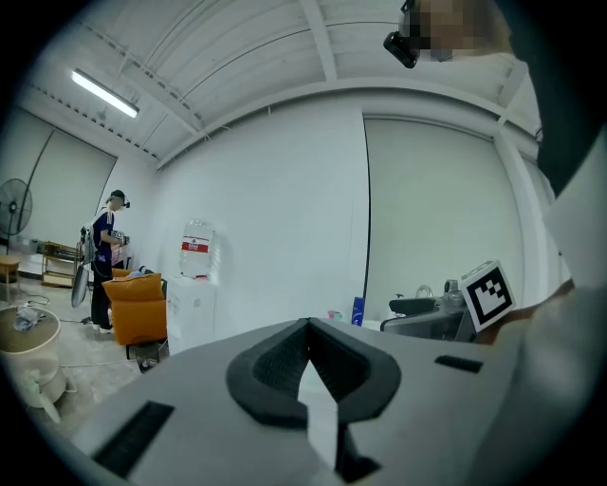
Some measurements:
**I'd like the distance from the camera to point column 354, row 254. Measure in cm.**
approx. 74.8 centimetres

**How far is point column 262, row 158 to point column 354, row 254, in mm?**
approx. 1098 millimetres

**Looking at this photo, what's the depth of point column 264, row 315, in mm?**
approx. 838 millimetres

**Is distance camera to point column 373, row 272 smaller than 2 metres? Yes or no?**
yes

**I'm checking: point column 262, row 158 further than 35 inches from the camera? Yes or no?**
yes

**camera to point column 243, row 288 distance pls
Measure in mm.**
approx. 920 millimetres

